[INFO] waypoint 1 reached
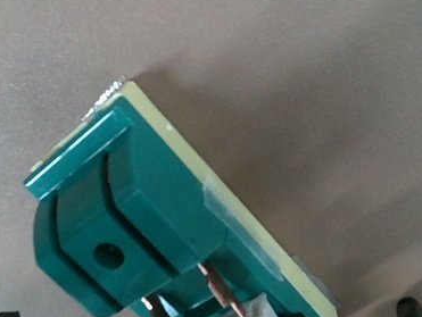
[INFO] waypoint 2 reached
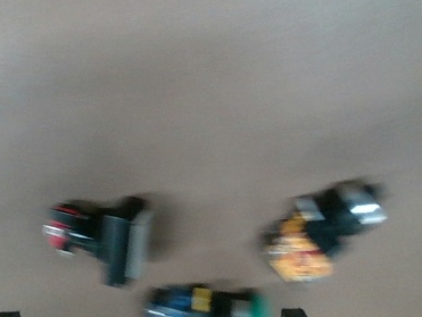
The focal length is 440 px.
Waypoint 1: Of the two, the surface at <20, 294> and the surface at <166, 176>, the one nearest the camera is the surface at <166, 176>.
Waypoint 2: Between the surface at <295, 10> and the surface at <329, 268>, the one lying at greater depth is the surface at <329, 268>.
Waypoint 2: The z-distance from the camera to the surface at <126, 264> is 0.27 m.
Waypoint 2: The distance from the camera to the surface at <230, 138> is 0.27 m.
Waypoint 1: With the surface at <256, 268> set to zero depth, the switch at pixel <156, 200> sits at -0.02 m.
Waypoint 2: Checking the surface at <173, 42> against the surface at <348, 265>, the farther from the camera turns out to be the surface at <348, 265>.
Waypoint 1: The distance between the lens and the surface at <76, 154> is 0.13 m.
